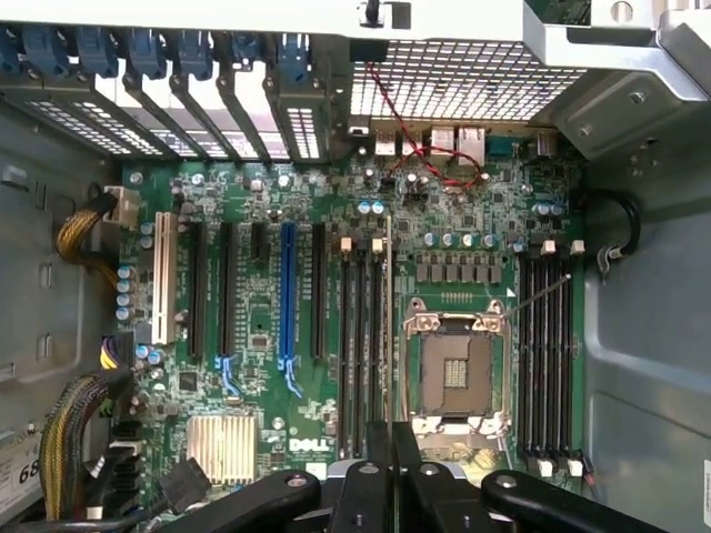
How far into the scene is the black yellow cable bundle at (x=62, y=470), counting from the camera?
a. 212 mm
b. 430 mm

a.

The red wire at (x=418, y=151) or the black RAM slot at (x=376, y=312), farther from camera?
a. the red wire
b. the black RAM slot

b.

